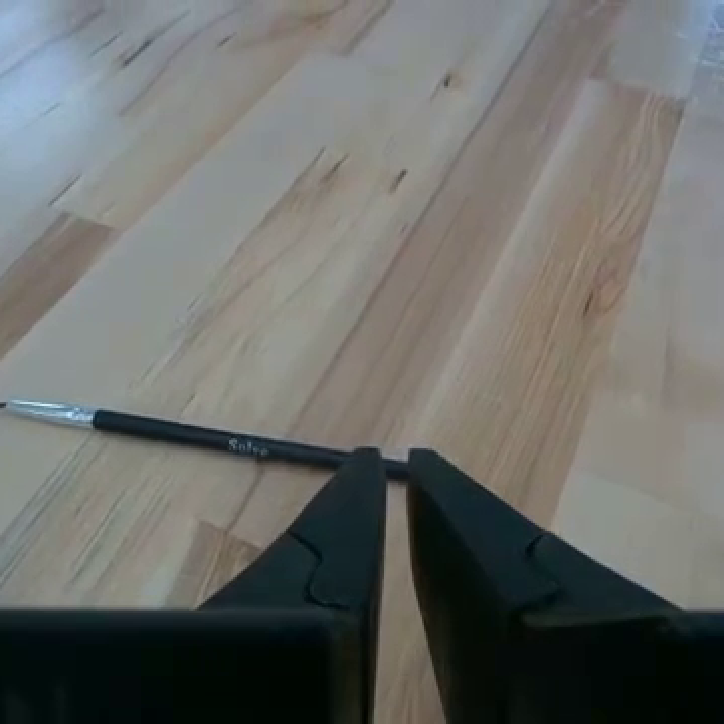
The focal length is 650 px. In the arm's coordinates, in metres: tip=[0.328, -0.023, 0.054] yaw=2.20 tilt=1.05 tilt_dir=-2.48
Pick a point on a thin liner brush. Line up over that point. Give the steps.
Thin liner brush: at (196, 437)
Spot straight below the gripper: (393, 616)
Error right in the image ≈ -0.054 m
Error up in the image ≈ 0.049 m
Image right, in the arm's axes = (cos(yaw), sin(yaw)) = (cos(2.20), sin(2.20)) = (-0.589, 0.808)
Image up, in the arm's axes = (-sin(yaw), cos(yaw)) = (-0.808, -0.589)
Move = error right × image right + error up × image up = -0.054 × (-0.589, 0.808) + 0.049 × (-0.808, -0.589) = (-0.008, -0.072) m
Goal = tip + move = (0.328, -0.023) + (-0.008, -0.072) = (0.320, -0.095) m
Distance to move = √((-0.008)² + (-0.072)²) = 0.072 m
Lined up before moving (within 0.02 m)? 0.072 ≥ 0.02, so no
